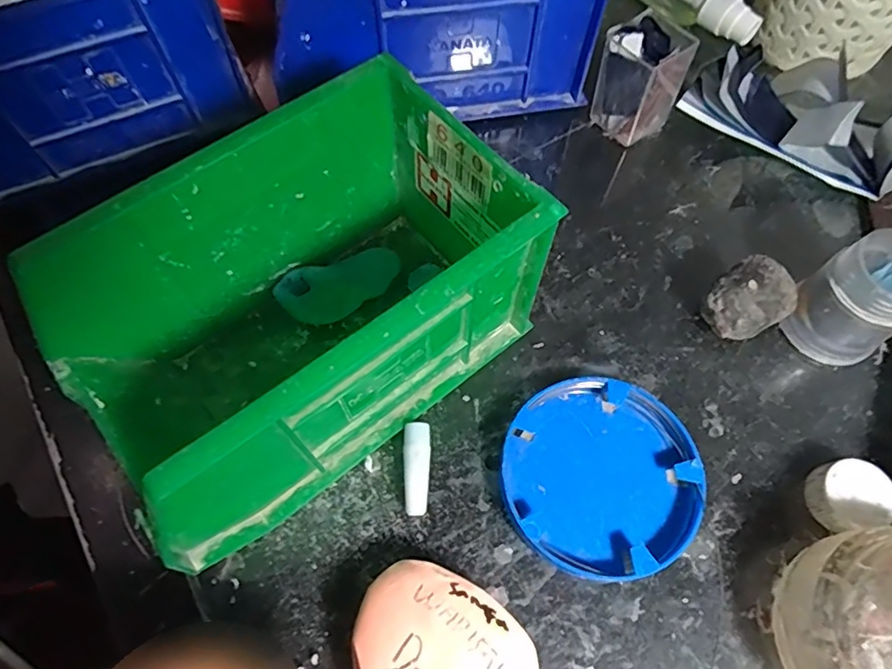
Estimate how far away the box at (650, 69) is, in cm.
29.2
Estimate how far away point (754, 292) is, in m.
0.236
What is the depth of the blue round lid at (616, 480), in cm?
22.8
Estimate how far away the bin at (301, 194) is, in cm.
21.5
